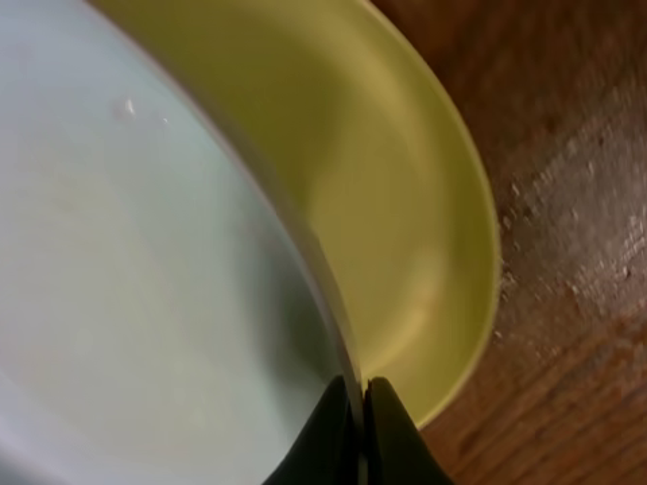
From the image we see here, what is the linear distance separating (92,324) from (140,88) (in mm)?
70

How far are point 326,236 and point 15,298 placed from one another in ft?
0.305

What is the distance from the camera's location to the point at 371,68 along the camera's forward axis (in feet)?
0.358

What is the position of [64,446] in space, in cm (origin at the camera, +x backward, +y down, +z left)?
(-14.6, 6.5, 8.3)

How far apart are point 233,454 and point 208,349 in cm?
3.3

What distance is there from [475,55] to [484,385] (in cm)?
11.3

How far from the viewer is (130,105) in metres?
0.101

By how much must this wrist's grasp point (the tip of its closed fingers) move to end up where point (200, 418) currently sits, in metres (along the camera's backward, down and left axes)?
(-0.033, 0.016, 0.042)

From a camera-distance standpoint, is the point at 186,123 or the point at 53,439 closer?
the point at 186,123

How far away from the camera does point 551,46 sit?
0.328ft

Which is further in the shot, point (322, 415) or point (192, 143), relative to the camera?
point (192, 143)

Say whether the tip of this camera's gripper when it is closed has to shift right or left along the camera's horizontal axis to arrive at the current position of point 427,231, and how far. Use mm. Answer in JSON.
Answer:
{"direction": "right", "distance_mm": 24}

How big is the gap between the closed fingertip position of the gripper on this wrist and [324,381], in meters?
0.014

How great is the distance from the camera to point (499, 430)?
164 mm

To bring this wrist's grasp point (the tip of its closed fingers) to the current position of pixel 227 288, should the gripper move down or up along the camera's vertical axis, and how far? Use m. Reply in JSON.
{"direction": "up", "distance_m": 0.023}

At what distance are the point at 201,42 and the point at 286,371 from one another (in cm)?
8.6

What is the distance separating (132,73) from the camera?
0.099 meters

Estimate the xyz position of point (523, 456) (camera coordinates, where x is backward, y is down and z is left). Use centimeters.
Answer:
(-16.9, 8.6, -8.0)

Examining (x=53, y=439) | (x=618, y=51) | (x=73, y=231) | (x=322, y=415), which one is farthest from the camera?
(x=53, y=439)

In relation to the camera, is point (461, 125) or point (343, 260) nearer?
point (461, 125)

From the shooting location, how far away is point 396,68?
4.26 inches

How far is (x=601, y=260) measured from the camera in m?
0.123

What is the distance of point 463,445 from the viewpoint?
0.173 metres

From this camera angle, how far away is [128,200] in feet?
0.364

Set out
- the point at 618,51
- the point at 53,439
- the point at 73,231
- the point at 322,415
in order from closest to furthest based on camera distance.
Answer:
1. the point at 322,415
2. the point at 618,51
3. the point at 73,231
4. the point at 53,439

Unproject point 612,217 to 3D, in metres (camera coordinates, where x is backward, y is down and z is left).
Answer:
(-0.116, -0.007, -0.082)

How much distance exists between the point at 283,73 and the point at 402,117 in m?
0.033
